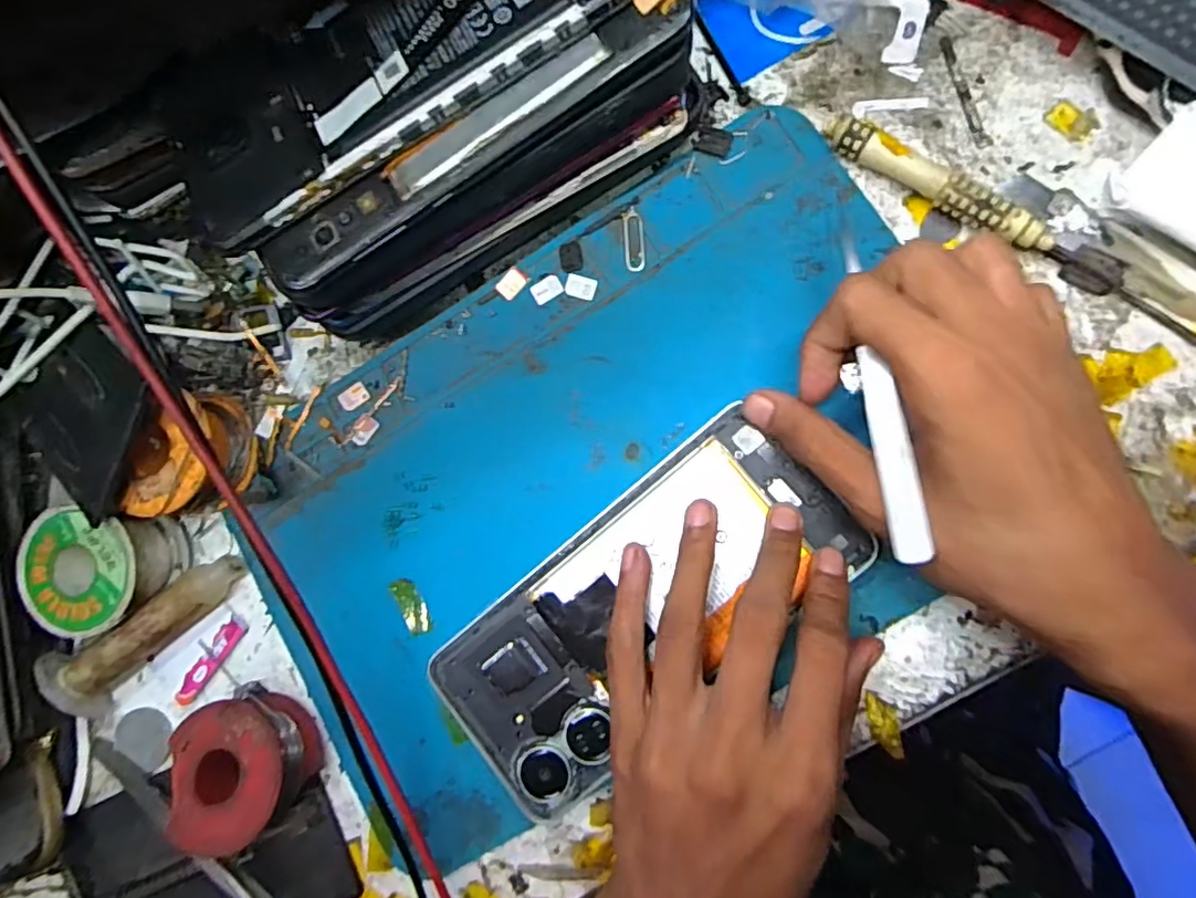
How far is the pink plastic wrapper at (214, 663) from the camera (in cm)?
27.6
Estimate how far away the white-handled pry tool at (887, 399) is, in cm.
22.1
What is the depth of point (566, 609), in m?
0.24
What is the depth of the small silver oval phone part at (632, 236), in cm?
26.3
